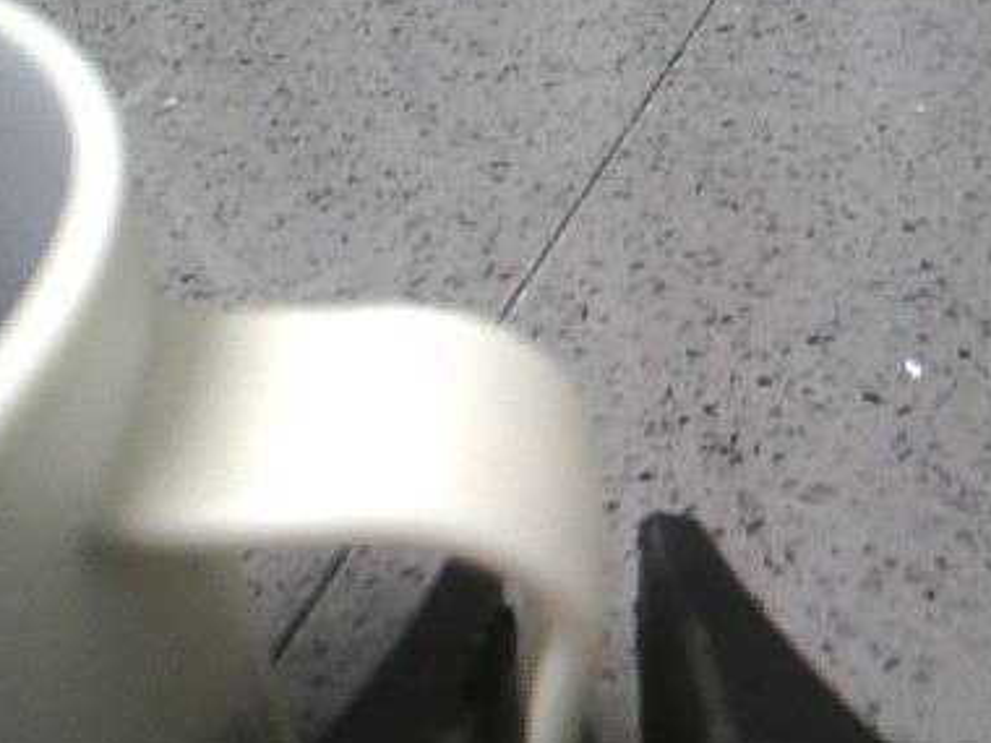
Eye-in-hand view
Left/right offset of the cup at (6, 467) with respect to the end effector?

Approximately 2.6 cm to the left.

